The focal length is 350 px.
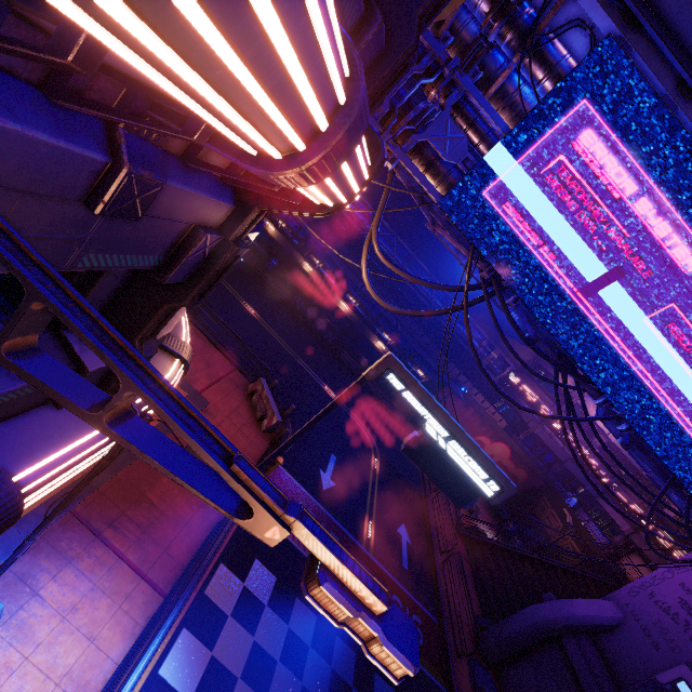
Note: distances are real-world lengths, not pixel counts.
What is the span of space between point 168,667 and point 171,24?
419 inches

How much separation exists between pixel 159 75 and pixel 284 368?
20.6 metres

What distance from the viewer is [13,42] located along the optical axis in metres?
1.03

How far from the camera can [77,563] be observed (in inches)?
287

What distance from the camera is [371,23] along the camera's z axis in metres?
2.93

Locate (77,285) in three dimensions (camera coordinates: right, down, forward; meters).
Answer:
(-2.96, -0.66, 3.81)

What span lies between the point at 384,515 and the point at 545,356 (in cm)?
1263

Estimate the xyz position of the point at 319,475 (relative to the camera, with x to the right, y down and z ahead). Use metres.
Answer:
(-1.26, 6.13, 16.42)

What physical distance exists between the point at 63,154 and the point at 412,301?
3250 centimetres

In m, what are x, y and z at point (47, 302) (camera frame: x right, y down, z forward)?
(-1.33, -0.19, 1.54)

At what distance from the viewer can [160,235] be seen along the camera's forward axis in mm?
3211

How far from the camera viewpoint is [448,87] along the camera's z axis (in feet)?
29.0

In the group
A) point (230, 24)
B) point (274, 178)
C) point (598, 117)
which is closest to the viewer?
point (230, 24)

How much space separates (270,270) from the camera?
105 ft

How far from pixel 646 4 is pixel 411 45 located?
6959 mm

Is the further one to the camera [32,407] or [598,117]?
[598,117]

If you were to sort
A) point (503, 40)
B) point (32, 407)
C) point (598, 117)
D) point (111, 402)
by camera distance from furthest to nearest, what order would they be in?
point (503, 40), point (598, 117), point (32, 407), point (111, 402)

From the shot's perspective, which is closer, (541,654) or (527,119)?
(527,119)

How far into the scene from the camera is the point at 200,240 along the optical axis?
3.58 m

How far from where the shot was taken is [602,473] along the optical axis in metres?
32.9

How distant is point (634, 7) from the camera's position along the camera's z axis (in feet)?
21.6

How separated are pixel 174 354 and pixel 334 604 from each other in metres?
5.99

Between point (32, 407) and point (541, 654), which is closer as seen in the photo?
point (32, 407)
